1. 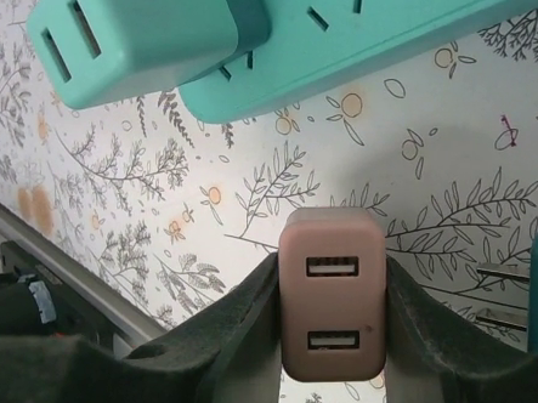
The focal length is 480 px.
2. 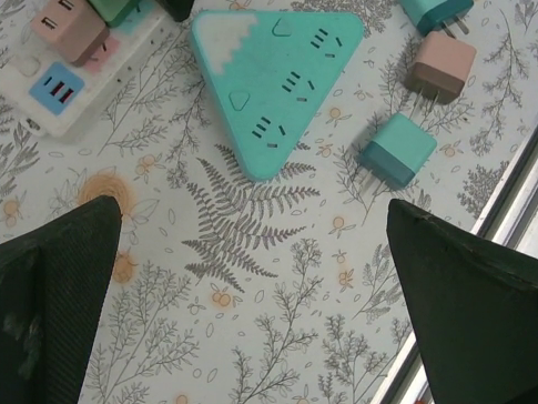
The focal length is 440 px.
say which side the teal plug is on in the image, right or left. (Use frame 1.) left
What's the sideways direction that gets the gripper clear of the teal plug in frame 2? left
